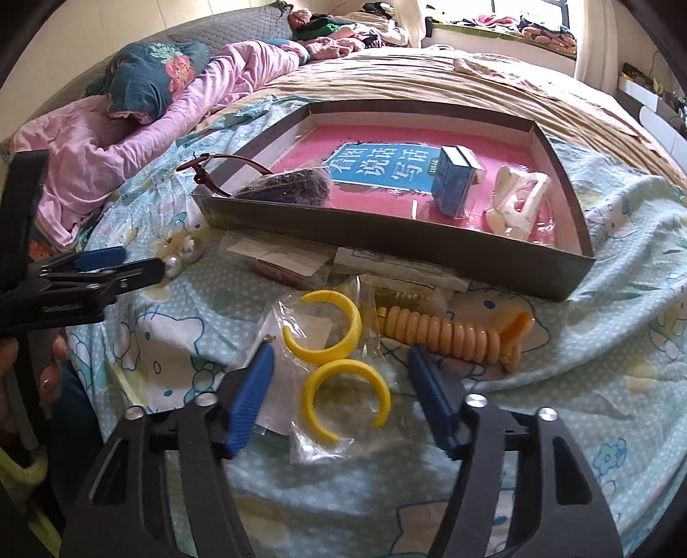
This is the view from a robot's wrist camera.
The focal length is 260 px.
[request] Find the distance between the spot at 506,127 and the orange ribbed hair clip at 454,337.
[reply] 0.271 m
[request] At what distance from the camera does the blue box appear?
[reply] 0.154 m
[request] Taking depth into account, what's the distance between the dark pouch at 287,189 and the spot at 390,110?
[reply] 0.200 m
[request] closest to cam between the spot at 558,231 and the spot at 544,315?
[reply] the spot at 544,315
